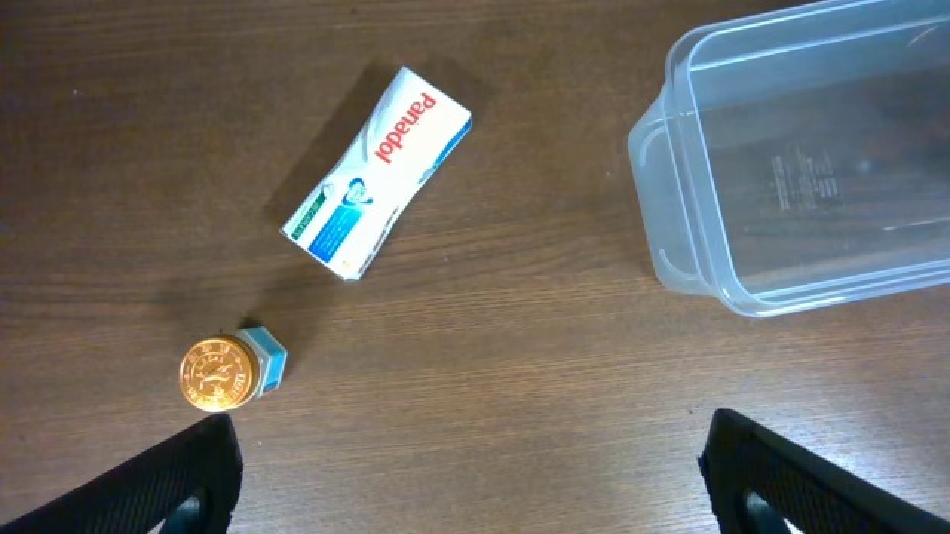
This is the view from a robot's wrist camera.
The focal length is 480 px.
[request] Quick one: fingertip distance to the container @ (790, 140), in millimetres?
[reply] Approximately 321 millimetres
